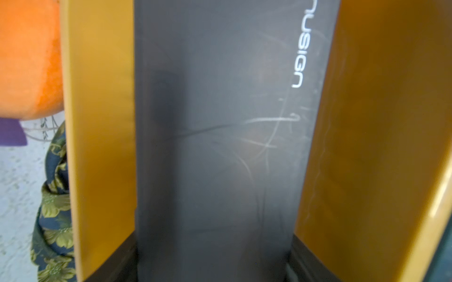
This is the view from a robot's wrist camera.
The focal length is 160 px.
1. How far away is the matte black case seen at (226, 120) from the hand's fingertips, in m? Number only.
0.069
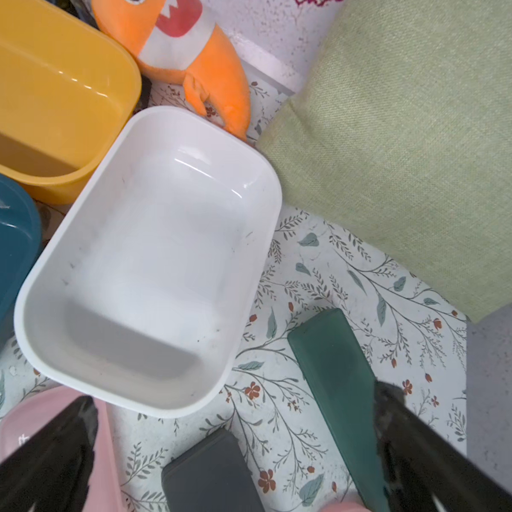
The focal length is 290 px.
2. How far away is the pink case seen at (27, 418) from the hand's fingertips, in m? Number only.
0.213
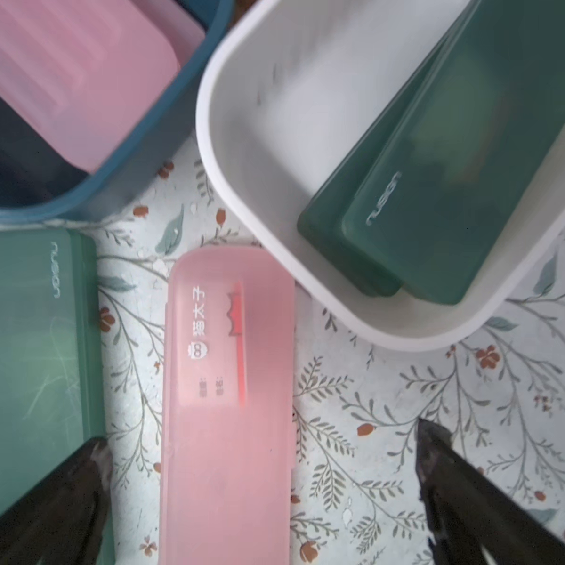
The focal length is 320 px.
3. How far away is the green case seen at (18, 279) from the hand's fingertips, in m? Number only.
0.158
